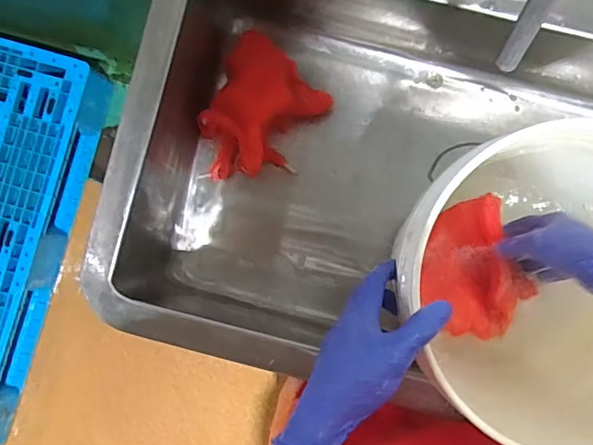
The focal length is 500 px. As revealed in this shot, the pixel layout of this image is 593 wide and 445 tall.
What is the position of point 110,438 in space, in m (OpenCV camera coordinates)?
(-0.553, 0.642, 1.516)

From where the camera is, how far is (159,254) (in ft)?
2.472

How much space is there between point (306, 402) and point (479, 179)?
1.448ft

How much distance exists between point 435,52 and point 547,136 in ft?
1.125

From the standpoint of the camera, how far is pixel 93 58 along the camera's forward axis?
4.877ft

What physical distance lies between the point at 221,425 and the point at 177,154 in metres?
1.030

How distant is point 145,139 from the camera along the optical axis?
604mm

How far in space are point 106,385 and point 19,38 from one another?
3.406 feet

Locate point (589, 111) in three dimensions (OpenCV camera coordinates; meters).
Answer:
(0.448, -0.169, 0.740)

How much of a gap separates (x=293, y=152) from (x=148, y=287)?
0.289 meters

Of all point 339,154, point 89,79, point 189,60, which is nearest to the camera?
point 189,60

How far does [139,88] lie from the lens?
0.592 meters

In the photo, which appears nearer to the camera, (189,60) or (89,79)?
(189,60)

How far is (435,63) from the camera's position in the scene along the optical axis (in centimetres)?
75.9

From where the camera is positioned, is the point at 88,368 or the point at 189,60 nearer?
the point at 189,60

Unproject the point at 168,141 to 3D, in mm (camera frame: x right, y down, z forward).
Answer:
(-168, -107, 670)

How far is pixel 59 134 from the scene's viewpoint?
138.4 centimetres

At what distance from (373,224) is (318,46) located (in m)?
0.293

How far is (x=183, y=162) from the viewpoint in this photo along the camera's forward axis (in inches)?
29.81

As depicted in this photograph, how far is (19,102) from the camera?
1385 mm

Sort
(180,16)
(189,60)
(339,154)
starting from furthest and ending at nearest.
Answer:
(339,154) > (189,60) > (180,16)

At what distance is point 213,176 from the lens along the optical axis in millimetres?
761

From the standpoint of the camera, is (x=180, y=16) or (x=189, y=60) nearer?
(x=180, y=16)
